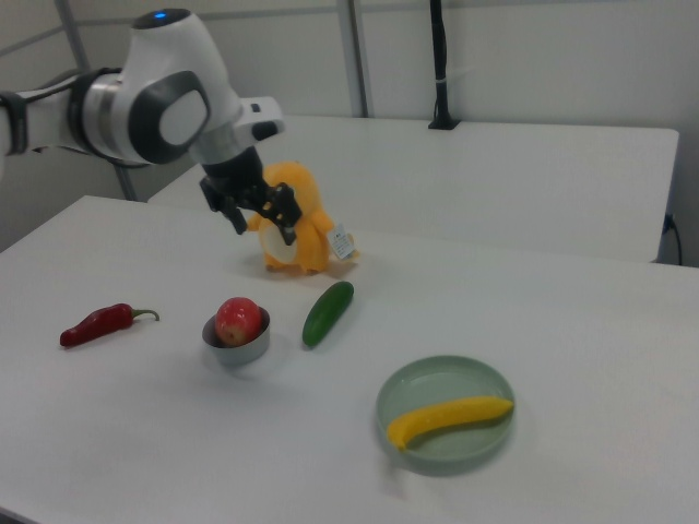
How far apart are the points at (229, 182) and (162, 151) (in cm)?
14.9
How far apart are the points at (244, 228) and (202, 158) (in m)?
0.189
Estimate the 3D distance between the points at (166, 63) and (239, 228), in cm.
32.1
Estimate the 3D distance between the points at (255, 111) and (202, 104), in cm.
9.7
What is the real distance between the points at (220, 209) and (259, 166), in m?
0.128
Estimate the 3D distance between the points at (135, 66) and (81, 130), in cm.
9.7
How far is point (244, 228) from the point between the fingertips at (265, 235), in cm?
4.3
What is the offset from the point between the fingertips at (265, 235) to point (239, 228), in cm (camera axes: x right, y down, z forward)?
-4.1, -1.0, 1.3
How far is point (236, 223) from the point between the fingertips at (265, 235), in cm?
4.8
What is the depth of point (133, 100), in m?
0.697
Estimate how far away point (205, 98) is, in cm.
75.9
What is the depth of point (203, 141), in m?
0.811
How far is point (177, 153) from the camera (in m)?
0.745
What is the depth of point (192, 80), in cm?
73.8
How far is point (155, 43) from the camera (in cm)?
71.8
